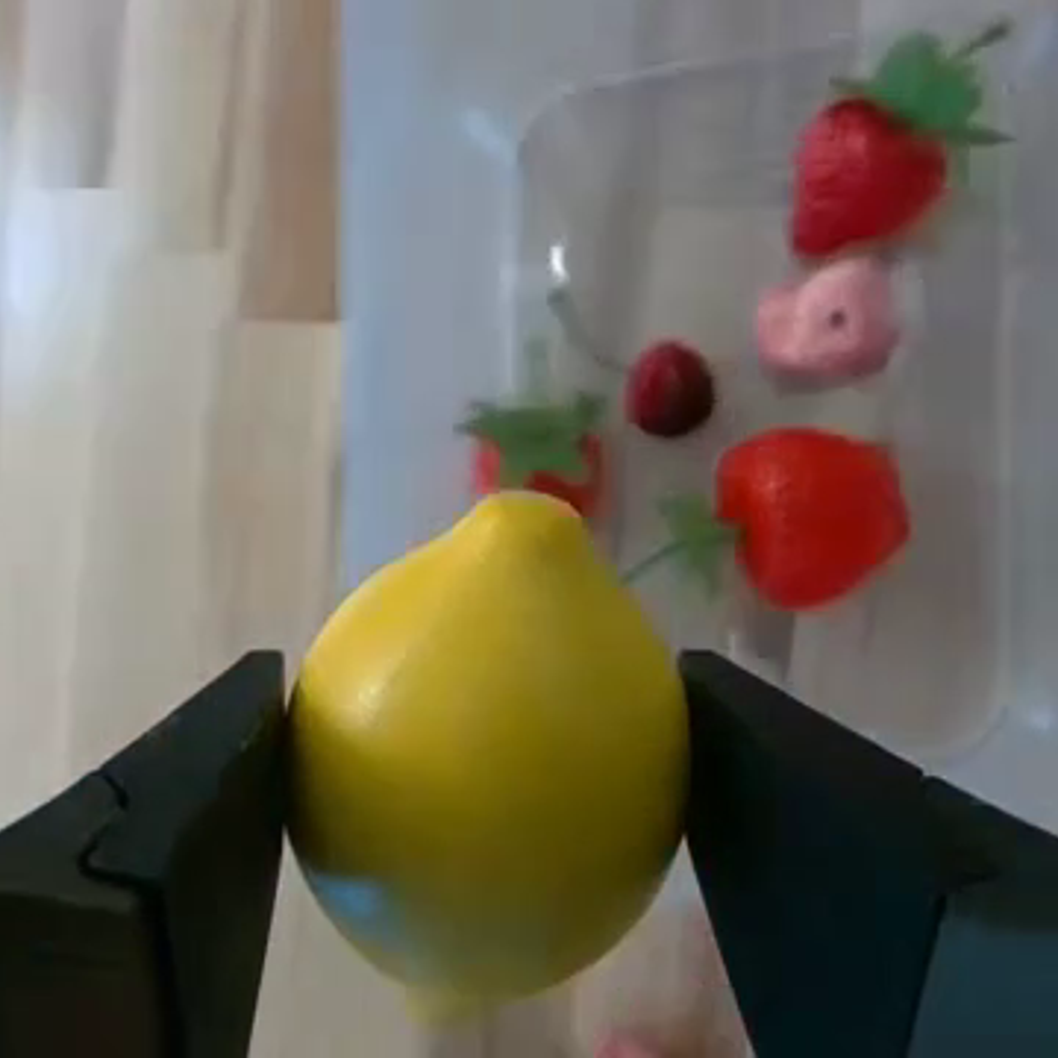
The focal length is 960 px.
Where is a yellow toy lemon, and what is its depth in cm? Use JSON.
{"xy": [486, 715], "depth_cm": 8.6}
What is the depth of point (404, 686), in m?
0.088
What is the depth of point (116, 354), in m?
0.312
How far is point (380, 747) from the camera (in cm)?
8.8
